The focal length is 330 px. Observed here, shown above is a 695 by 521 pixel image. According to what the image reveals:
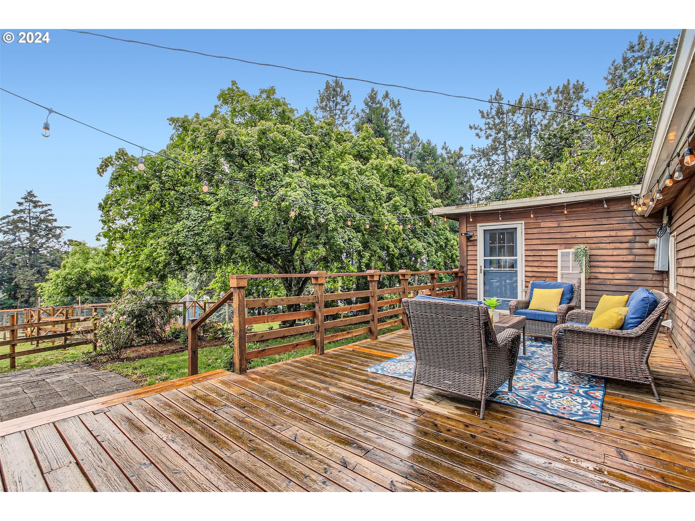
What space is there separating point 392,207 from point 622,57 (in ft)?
49.8

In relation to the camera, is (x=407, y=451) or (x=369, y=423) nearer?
(x=407, y=451)

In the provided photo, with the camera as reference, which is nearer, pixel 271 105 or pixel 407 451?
pixel 407 451

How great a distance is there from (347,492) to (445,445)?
2.28 ft

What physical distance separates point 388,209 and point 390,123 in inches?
453

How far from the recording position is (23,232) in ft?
46.0

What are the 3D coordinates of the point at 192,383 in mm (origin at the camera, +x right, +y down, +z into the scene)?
(-1407, 1115, 2984)

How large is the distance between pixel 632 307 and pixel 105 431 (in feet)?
13.8

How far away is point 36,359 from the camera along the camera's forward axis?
7.62 metres

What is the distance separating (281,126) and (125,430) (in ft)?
26.4

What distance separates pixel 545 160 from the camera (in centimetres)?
1692

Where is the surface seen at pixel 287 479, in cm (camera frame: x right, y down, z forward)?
(-29, 106, 159)

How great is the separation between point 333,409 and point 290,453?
0.65 metres

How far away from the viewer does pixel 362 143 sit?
36.4ft

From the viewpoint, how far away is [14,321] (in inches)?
248

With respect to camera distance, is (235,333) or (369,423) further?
(235,333)

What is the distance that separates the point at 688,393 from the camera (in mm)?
2746

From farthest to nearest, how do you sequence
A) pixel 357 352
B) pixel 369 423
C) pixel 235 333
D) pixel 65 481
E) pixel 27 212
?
pixel 27 212 → pixel 357 352 → pixel 235 333 → pixel 369 423 → pixel 65 481

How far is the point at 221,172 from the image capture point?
7.96 meters

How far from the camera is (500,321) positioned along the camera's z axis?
13.5ft

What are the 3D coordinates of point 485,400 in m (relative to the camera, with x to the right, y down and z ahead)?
(0.98, 1.00, 2.35)

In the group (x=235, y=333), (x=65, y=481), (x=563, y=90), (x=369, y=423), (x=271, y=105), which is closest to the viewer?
(x=65, y=481)

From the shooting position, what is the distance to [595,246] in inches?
227
